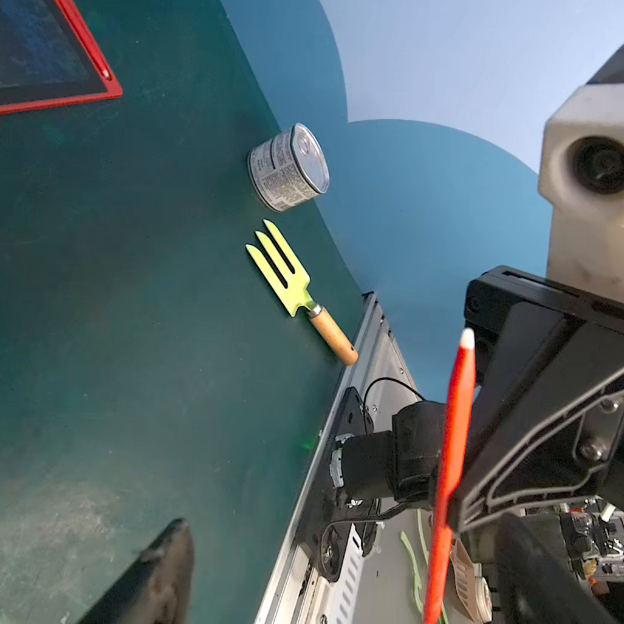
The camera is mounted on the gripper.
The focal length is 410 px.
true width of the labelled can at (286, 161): 0.085 meters
